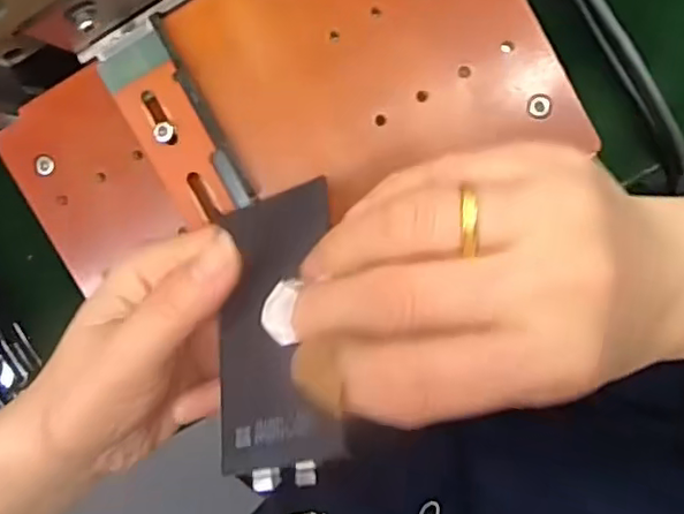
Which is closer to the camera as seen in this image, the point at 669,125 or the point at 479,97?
the point at 479,97

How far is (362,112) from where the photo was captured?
29.6cm

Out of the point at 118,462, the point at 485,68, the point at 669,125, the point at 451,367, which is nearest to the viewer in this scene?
the point at 451,367

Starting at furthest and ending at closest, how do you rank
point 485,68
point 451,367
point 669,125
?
point 669,125, point 485,68, point 451,367

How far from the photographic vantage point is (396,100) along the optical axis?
0.966ft

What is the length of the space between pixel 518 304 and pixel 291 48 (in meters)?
0.176

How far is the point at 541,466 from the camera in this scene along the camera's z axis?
0.288 metres

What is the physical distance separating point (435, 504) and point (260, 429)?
11.4 centimetres

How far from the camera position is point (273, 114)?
29.5 centimetres

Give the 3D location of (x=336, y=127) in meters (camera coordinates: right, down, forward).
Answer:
(-0.002, -0.056, 0.297)

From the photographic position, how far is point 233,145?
29.4 centimetres

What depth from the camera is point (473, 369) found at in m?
0.157

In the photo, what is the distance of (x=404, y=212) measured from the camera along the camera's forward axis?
0.550ft

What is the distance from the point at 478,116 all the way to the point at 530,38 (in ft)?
0.127

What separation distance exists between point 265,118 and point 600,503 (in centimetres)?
20.5

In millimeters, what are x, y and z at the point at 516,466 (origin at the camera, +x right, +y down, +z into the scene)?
(73, 87, 288)

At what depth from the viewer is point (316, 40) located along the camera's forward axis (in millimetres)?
293

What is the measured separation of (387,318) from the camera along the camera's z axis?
0.562ft

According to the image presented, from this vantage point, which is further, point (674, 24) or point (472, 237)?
point (674, 24)

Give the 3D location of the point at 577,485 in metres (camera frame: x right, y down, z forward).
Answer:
(0.094, 0.091, 0.277)

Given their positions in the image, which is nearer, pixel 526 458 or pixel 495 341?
pixel 495 341

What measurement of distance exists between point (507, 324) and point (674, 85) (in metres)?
0.284

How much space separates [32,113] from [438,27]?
0.181 metres
